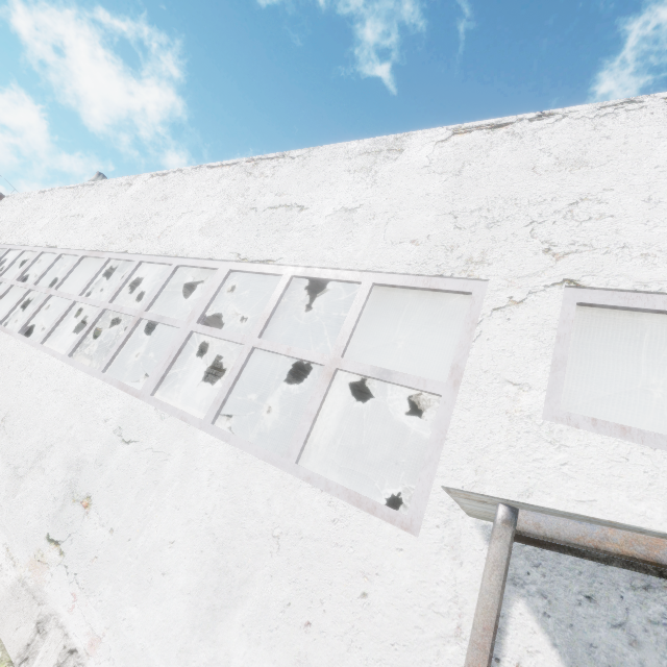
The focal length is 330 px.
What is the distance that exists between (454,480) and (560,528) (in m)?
1.65

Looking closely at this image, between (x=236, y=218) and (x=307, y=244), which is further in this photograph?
(x=236, y=218)

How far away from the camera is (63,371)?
578 centimetres

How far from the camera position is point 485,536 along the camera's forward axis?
7.91ft

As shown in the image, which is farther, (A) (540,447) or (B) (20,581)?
(B) (20,581)

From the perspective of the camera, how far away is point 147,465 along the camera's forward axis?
13.1ft

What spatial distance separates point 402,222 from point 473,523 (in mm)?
3439

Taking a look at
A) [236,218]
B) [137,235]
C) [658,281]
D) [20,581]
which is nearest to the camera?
[658,281]

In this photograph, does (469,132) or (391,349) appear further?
(391,349)

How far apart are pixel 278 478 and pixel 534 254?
3402mm

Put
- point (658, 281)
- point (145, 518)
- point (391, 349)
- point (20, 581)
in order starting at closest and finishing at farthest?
point (658, 281)
point (145, 518)
point (20, 581)
point (391, 349)

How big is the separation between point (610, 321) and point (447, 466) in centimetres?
517

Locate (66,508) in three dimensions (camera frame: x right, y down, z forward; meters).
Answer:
(-3.32, 2.17, 4.14)

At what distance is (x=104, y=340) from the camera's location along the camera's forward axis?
45281 millimetres

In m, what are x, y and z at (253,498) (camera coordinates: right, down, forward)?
(-0.78, 1.61, 3.25)

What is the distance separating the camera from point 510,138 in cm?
438

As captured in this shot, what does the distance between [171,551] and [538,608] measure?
10.4 feet

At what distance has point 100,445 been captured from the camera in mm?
4473

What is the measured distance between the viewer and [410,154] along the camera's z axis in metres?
5.04

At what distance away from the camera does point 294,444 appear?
3.41m

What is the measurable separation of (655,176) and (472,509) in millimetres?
3815

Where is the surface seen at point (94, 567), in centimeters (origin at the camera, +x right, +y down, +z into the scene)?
(-255, 250, 356)

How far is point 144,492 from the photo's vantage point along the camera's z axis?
3.80 meters
